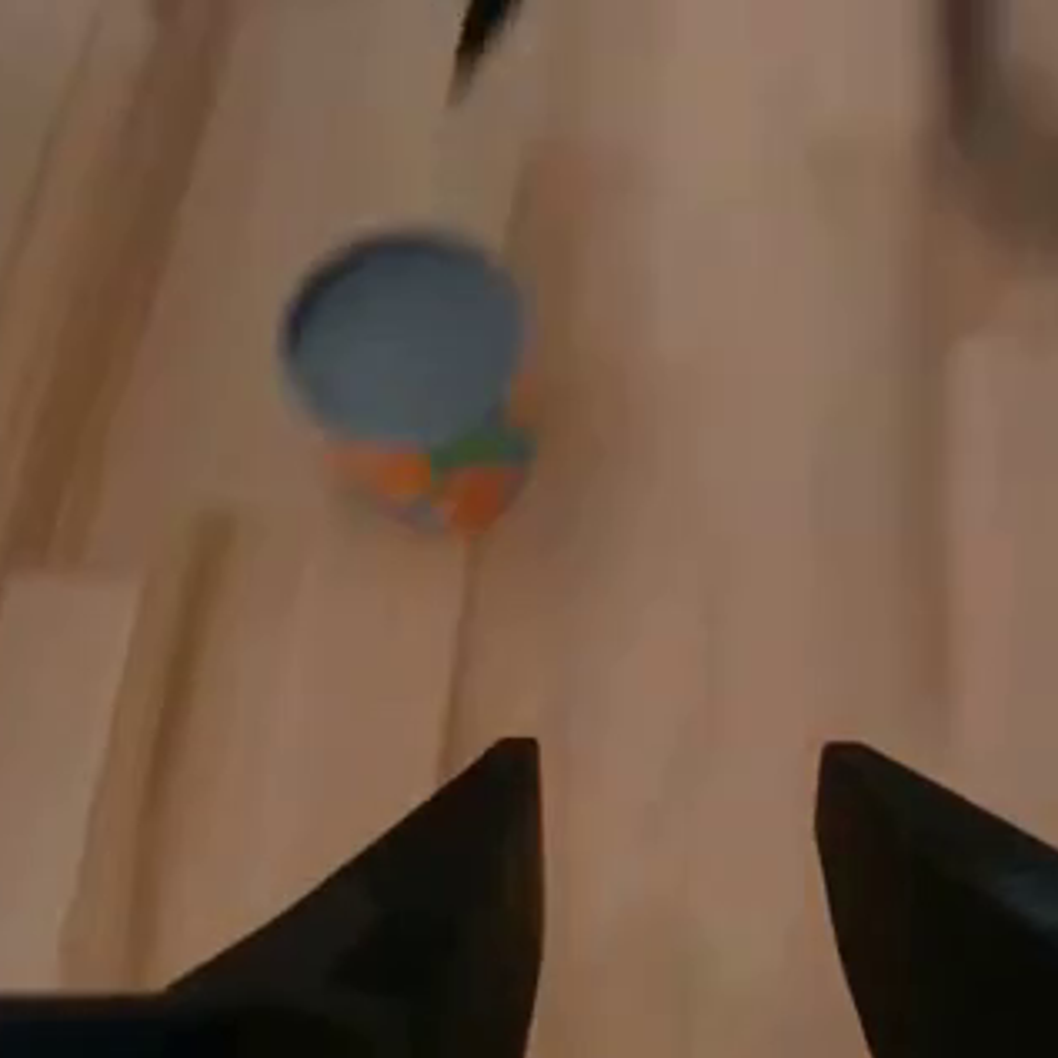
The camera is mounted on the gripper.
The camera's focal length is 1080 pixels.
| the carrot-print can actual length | 3.0 inches. |
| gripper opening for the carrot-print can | 2.1 inches. |
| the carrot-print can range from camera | 10.7 inches. |
